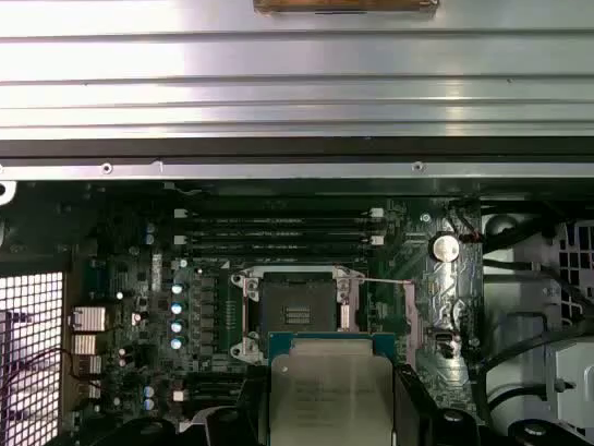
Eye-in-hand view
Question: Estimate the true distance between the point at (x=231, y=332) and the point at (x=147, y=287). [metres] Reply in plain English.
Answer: distance from the point at (x=231, y=332) to the point at (x=147, y=287) is roughly 0.074 metres

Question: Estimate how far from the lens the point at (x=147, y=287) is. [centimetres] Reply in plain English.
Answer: Looking through the camera, the point at (x=147, y=287) is about 33.9 centimetres away.

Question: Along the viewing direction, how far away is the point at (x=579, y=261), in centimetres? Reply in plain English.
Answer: Looking through the camera, the point at (x=579, y=261) is about 30.8 centimetres away.

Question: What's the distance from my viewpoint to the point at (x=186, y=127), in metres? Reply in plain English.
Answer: The estimated depth of the point at (x=186, y=127) from the camera is 0.365 metres.

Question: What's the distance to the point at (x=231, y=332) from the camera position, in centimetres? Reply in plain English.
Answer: The range from the camera to the point at (x=231, y=332) is 33.4 centimetres.

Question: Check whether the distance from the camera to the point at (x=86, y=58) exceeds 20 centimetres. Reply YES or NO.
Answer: YES

